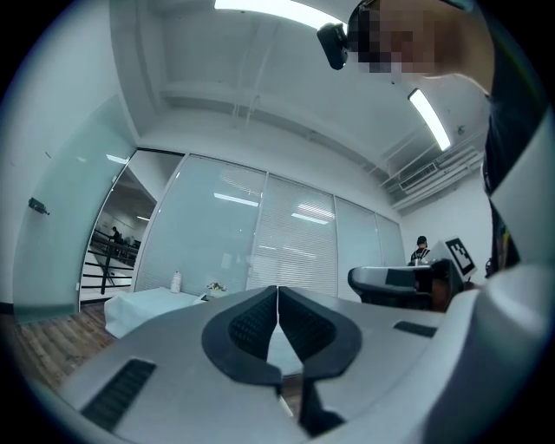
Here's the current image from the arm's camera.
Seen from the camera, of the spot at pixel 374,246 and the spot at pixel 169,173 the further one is the spot at pixel 374,246.
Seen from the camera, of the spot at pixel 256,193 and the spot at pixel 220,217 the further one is the spot at pixel 256,193.
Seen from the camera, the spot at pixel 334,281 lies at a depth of 1.49 m.
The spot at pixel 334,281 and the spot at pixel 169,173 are 2.62 m apart.
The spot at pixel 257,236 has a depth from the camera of 1.40 m.
